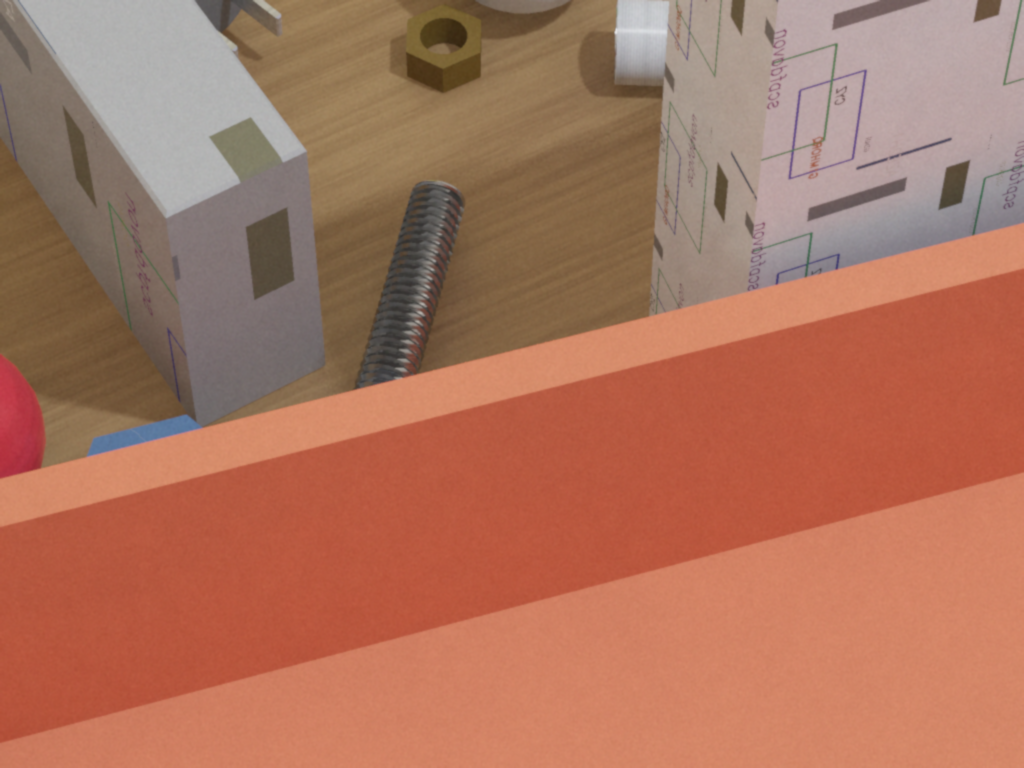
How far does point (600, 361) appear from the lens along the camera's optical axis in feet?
1.755

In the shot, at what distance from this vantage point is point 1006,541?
1.963ft

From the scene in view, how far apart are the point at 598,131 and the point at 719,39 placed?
0.137 meters

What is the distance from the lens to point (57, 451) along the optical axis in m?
0.614

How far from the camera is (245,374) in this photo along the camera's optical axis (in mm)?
611

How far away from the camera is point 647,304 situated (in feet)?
2.081

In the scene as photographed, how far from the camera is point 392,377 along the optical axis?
607 millimetres

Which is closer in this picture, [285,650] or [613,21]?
[285,650]

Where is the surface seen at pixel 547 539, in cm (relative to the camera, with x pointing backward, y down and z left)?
(-57.3, 2.9, -0.7)

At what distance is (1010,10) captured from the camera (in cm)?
51.6

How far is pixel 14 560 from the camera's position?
52.5 centimetres

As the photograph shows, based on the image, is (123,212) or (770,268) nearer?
(770,268)

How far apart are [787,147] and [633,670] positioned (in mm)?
114

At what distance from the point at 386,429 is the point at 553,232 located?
0.420ft

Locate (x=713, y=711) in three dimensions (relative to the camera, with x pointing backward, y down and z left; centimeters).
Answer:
(-57.7, 6.2, -3.8)

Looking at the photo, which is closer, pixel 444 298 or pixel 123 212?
pixel 123 212

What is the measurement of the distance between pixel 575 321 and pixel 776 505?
68 millimetres
